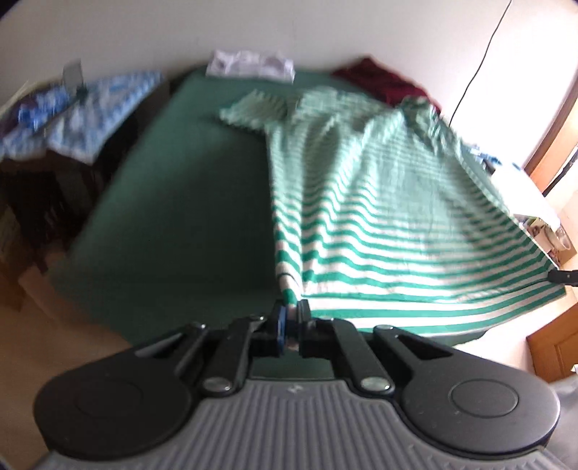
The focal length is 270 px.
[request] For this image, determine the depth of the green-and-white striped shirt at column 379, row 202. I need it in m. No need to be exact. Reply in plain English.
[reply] 0.35 meters or so.
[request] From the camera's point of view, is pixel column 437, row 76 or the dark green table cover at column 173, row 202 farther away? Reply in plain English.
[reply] Pixel column 437, row 76 is deeper.
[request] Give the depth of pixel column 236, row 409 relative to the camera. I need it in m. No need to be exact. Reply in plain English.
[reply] The depth is 0.05 meters.
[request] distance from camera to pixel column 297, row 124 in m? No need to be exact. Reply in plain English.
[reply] That's 0.46 meters.
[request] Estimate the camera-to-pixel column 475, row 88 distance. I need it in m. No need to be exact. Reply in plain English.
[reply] 0.79 meters.
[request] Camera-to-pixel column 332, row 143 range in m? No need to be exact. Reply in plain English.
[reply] About 0.42 meters from the camera.
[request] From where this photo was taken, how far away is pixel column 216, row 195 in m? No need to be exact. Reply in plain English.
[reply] Roughly 0.34 meters.
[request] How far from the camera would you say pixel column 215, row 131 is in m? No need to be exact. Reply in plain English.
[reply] About 0.43 meters from the camera.
